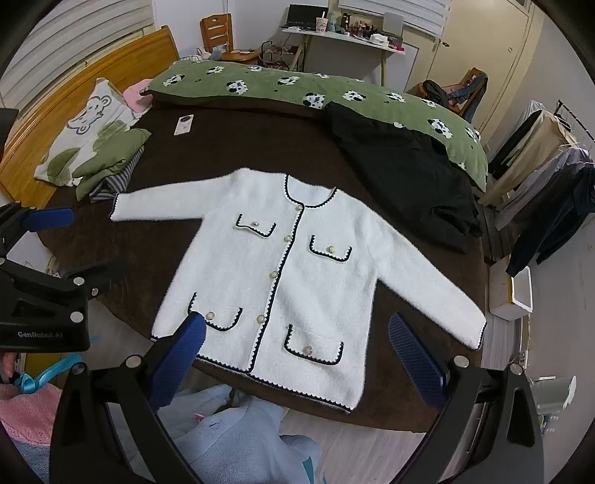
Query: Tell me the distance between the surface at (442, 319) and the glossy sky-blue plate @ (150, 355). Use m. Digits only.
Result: glossy sky-blue plate not visible
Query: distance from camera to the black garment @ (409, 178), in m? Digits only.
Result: 0.680
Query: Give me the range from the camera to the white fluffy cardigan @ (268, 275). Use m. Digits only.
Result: 0.532
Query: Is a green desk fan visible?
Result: no
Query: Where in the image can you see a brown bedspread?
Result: (260, 148)
